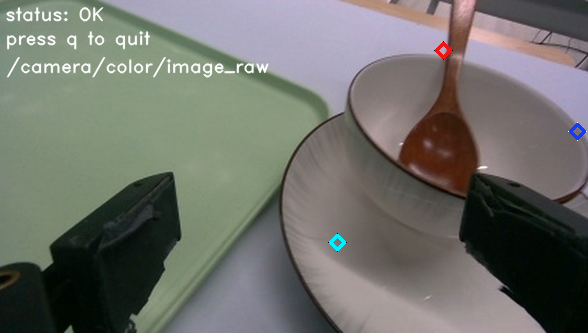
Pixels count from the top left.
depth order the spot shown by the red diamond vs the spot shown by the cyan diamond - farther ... spot shown by the red diamond
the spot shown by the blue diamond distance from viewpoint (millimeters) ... 150
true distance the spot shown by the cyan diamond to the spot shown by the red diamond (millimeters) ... 290
